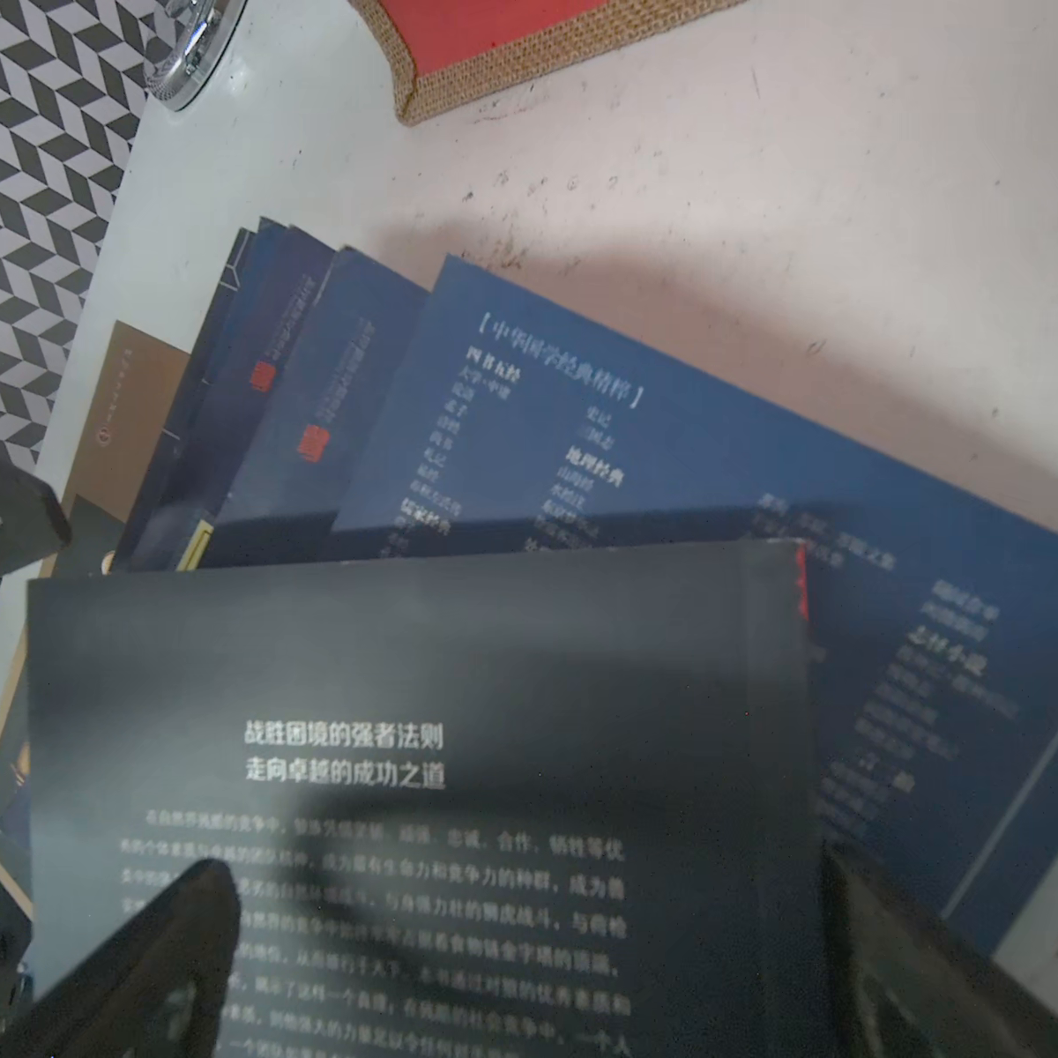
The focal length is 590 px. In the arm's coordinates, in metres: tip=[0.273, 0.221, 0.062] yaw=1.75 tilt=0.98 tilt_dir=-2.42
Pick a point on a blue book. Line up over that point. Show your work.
Blue book: pixel (272, 523)
Going straight down, the gripper lands at: (469, 881)
Error right in the image ≈ -0.046 m
Error up in the image ≈ 0.063 m
Image right, in the arm's axes = (cos(yaw), sin(yaw)) = (cos(1.75), sin(1.75)) = (-0.178, 0.984)
Image up, in the arm's axes = (-sin(yaw), cos(yaw)) = (-0.984, -0.178)
Move = error right * image right + error up * image up = -0.046 * (-0.178, 0.984) + 0.063 * (-0.984, -0.178) = (-0.054, -0.056) m
Target = tip + move = (0.273, 0.221) + (-0.054, -0.056) = (0.219, 0.165) m
Length of the move = sqrt((-0.054)^2 + (-0.056)^2) = 0.078 m
Already lined up (within 0.02 m)? 0.078 >= 0.02, so no
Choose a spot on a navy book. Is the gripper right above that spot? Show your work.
Navy book: pixel (167, 541)
Going straight down, the gripper lands at: (469, 881)
Error right in the image ≈ -0.103 m
Error up in the image ≈ 0.071 m
Image right, in the arm's axes = (cos(yaw), sin(yaw)) = (cos(1.75), sin(1.75)) = (-0.178, 0.984)
Image up, in the arm's axes = (-sin(yaw), cos(yaw)) = (-0.984, -0.178)
Move = error right * image right + error up * image up = -0.103 * (-0.178, 0.984) + 0.071 * (-0.984, -0.178) = (-0.052, -0.114) m
Target = tip + move = (0.273, 0.221) + (-0.052, -0.114) = (0.221, 0.107) m
Length of the move = sqrt((-0.052)^2 + (-0.114)^2) = 0.125 m
Lined up (within 0.02 m)? 0.125 >= 0.02, so no
